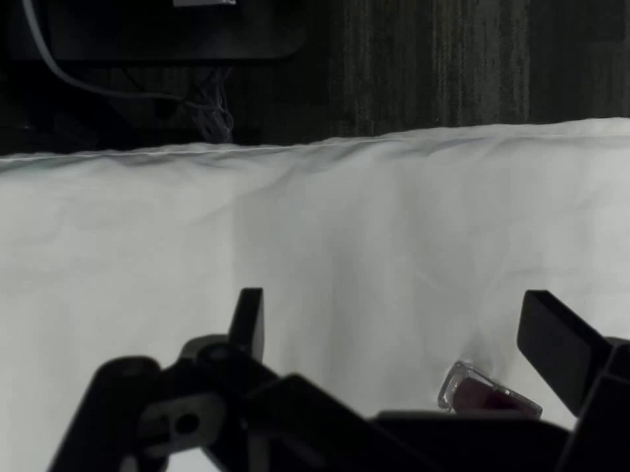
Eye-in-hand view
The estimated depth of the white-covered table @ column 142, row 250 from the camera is 24.2 cm.
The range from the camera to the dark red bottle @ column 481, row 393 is 23.4 cm.
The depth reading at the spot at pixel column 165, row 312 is 24.4 cm.
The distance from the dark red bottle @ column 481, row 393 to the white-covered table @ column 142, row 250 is 18.1 cm.
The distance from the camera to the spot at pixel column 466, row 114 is 120.2 cm.
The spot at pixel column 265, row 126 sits 113.7 cm from the camera.
